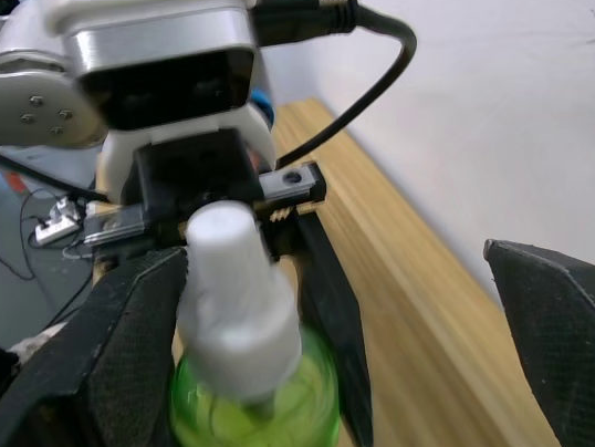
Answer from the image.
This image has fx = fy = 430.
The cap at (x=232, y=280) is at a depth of 3 inches.
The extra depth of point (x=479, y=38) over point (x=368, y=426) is 6 inches.
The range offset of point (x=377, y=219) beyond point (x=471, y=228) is 3 inches.
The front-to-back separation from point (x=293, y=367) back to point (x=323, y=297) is 1 inch.
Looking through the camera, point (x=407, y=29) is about 5 inches away.
